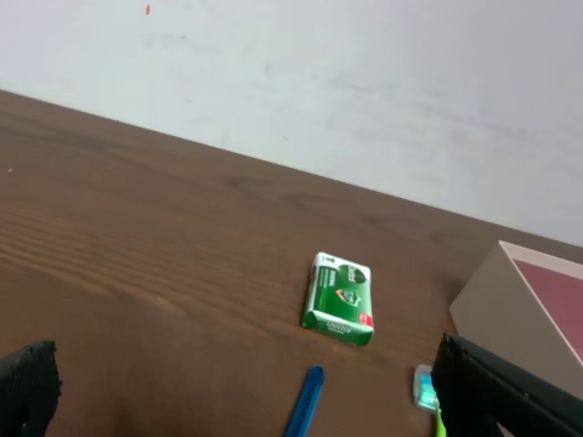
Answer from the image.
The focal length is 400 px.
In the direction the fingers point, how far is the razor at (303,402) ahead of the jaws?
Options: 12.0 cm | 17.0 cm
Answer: 12.0 cm
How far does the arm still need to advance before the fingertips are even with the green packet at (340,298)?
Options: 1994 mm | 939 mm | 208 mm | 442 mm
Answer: 208 mm
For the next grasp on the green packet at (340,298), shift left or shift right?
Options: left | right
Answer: right
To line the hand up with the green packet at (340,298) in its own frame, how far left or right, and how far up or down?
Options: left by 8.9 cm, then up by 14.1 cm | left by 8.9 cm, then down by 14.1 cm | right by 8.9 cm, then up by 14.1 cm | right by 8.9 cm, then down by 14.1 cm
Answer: right by 8.9 cm, then down by 14.1 cm
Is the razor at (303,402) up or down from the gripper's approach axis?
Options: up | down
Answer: down
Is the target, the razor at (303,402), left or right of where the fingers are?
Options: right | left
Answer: right
